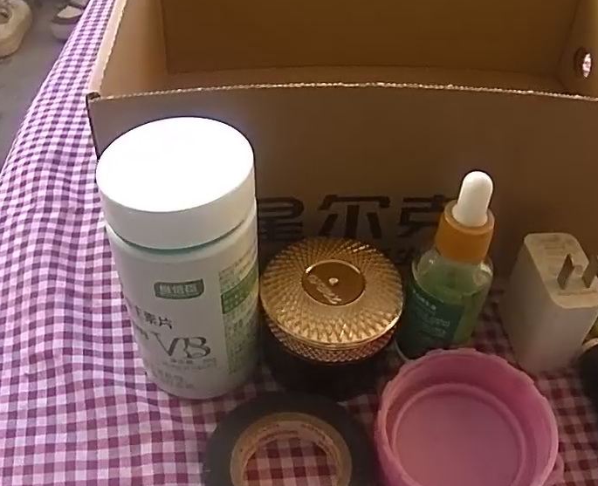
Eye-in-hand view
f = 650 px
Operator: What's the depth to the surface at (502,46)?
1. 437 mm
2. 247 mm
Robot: 1
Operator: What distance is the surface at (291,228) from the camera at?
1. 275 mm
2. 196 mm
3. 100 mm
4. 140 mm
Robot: 1
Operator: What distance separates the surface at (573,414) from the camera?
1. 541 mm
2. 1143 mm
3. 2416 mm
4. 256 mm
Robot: 4
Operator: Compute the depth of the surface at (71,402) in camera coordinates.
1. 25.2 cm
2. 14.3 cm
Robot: 1
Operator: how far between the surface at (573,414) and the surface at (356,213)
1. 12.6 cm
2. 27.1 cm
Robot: 1
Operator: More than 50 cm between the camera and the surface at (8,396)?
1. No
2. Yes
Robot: 1
